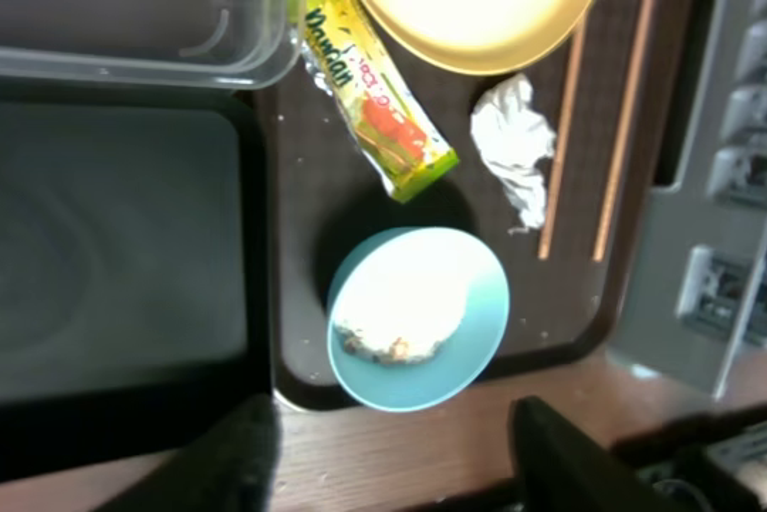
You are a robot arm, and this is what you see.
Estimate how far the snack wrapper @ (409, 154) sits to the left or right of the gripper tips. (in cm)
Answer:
About 1.1 centimeters to the right.
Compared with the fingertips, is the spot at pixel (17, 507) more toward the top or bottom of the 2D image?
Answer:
The spot at pixel (17, 507) is closer to the bottom edge than the fingertips.
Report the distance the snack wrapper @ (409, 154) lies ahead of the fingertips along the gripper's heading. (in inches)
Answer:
Approximately 8.2 inches.
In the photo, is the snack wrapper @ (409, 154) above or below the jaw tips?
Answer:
The snack wrapper @ (409, 154) appears above the jaw tips in the photo.
